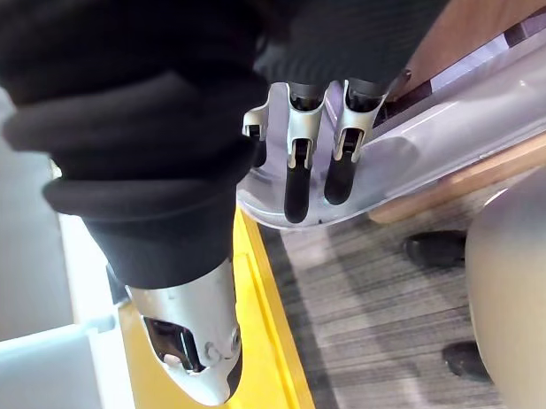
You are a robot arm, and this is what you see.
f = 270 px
<question>Along the camera's viewing axis, how much farther is point [275, 269] than point [528, 11]? Reply in plain English.</question>
<answer>It's 0.573 metres deeper.</answer>
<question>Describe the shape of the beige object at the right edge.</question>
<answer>Smooth and rounded</answer>
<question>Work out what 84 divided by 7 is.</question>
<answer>84 divided by 7 is 12.</answer>
<question>What is the distance between the camera and point [345, 355]? Reply in plain English.</question>
<answer>Depth: 0.603 metres.</answer>
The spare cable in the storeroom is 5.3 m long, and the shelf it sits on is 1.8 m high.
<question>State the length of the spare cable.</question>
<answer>5.3 m</answer>
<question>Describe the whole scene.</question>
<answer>A robotic hand with black and silver fingers is seen close up, in front of a pale, glossy surface. Something bright yellow is below it, and a grey wood-look floor is visible beyond. A smooth, light-coloured rounded object is at the right edge.</answer>
<question>Quick one: point [194, 295] nearer the lens than the point seen at [459, 118]?</question>
<answer>yes</answer>
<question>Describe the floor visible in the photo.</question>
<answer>The floor is grey with a streaky, wood-like grain.</answer>
